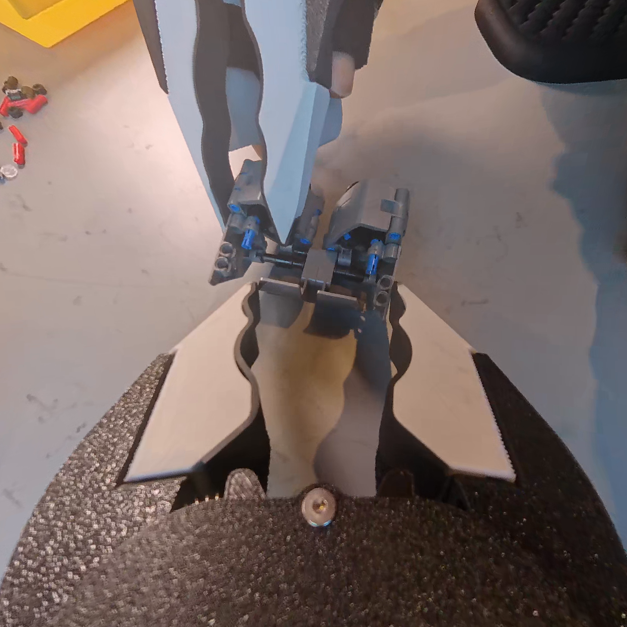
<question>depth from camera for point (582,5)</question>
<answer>About 234 mm</answer>
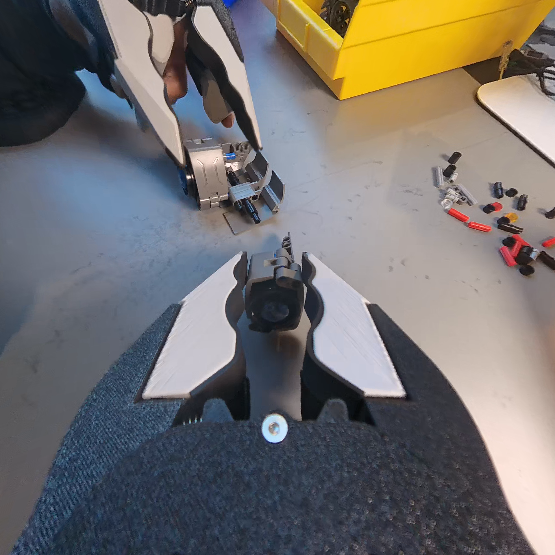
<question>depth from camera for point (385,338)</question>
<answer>About 79 mm</answer>
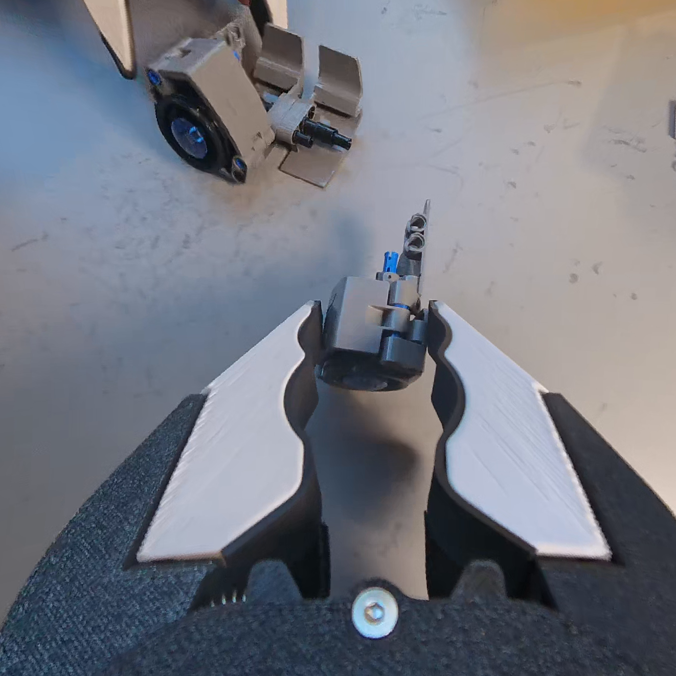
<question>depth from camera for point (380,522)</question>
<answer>About 150 mm</answer>
